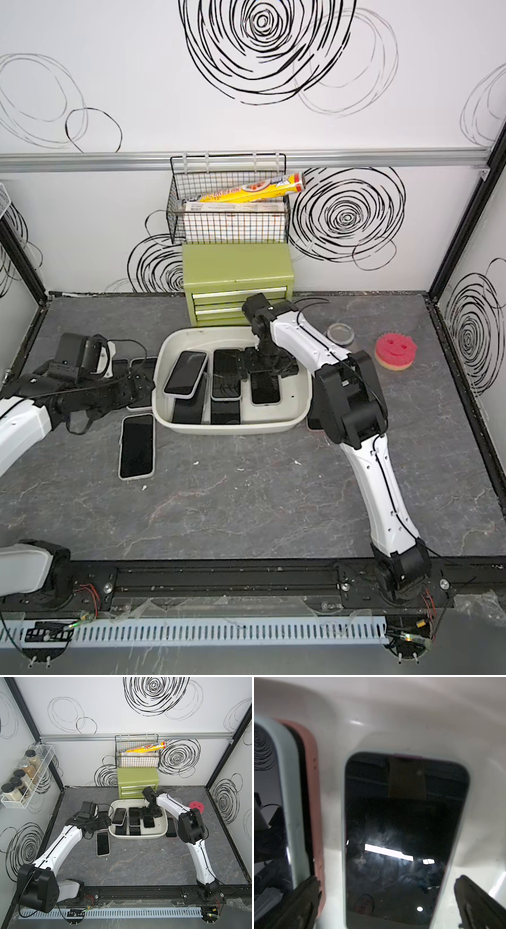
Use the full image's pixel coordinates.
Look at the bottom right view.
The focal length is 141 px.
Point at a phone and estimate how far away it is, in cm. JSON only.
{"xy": [404, 829], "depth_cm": 9.7}
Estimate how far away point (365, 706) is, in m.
0.076
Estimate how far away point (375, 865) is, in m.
0.109
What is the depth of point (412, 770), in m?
0.085
